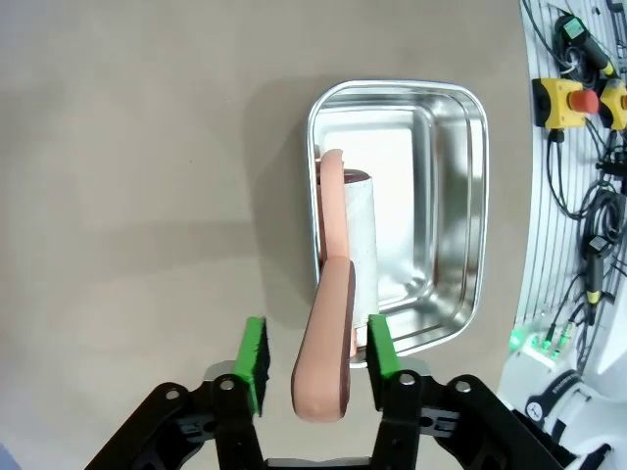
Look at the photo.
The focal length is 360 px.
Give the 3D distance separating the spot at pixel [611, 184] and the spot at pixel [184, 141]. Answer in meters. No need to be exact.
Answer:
0.81 meters
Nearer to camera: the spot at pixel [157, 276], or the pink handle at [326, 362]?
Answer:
The pink handle at [326, 362]
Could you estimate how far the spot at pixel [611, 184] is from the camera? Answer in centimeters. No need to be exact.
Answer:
56 centimeters
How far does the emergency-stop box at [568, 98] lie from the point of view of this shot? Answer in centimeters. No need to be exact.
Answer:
41 centimeters
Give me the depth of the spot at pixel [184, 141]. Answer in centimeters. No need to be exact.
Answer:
22 centimeters
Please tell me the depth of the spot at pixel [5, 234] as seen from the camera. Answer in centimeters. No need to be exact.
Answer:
19 centimeters
